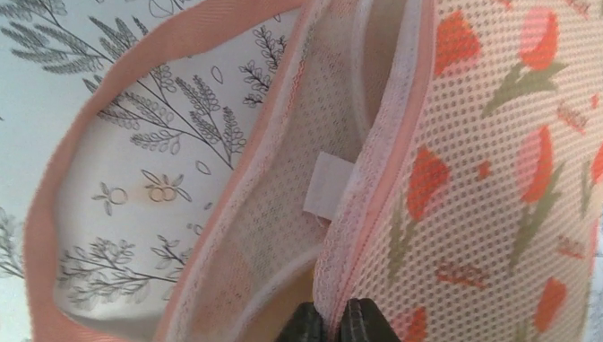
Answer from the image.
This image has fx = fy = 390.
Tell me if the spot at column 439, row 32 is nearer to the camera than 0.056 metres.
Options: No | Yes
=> No
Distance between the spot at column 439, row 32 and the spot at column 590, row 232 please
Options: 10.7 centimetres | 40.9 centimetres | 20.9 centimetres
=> 10.7 centimetres
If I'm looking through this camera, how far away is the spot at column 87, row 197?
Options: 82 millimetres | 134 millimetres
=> 134 millimetres
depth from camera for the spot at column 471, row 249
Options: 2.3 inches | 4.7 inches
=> 4.7 inches
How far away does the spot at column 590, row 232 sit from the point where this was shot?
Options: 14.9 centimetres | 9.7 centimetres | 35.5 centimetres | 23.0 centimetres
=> 14.9 centimetres
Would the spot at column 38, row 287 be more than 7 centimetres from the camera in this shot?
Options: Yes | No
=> Yes
